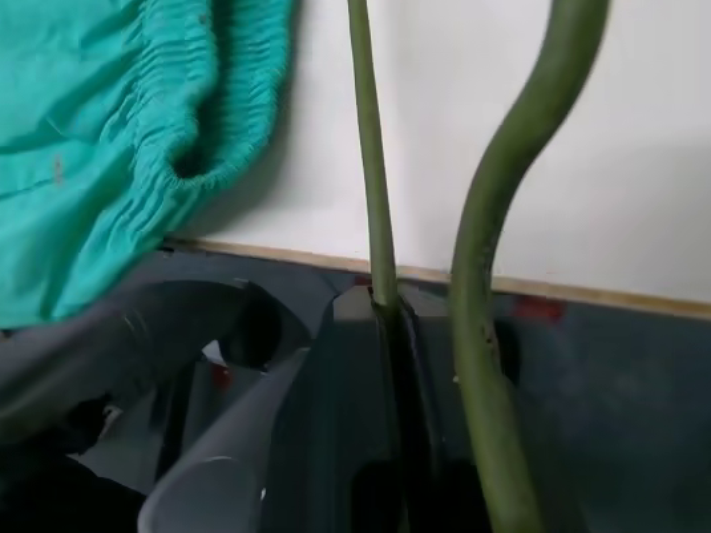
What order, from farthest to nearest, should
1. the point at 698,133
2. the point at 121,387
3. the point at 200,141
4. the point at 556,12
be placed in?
the point at 121,387, the point at 200,141, the point at 698,133, the point at 556,12

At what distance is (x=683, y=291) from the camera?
0.110 meters

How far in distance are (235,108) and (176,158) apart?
22 millimetres

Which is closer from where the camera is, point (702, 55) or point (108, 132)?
point (702, 55)

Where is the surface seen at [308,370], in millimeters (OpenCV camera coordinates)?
(-7, 14, 73)

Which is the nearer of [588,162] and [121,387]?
[588,162]

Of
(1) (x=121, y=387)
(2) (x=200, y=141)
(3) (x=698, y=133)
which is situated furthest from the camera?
(1) (x=121, y=387)

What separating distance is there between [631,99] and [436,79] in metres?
0.041

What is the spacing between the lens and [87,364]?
39.5 cm

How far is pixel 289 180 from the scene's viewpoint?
14.3 centimetres

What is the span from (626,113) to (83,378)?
402 millimetres

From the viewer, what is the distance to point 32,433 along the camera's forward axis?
0.350m

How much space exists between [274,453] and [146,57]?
0.118 metres

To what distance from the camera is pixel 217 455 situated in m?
0.307

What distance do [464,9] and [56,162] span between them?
0.400 feet

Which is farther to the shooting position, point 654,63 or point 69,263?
point 69,263

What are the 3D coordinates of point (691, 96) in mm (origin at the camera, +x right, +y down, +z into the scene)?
(65, -33, 103)

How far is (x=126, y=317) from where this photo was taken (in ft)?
1.461

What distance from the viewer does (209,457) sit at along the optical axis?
0.306 meters

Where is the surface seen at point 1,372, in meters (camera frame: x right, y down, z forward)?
(-0.250, 0.075, 0.356)

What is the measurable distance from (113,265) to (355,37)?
0.299ft

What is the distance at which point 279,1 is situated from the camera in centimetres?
13.8

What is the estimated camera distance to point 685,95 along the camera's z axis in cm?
10.4
